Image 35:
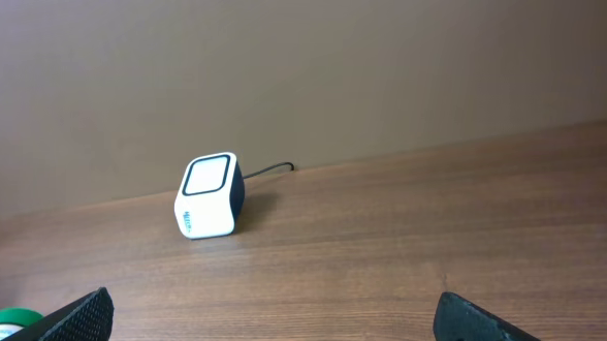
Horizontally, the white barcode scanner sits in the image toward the left.
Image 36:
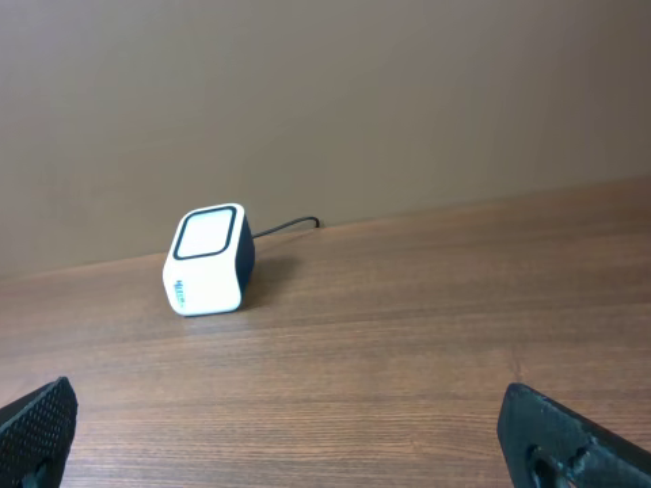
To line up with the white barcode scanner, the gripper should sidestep left.
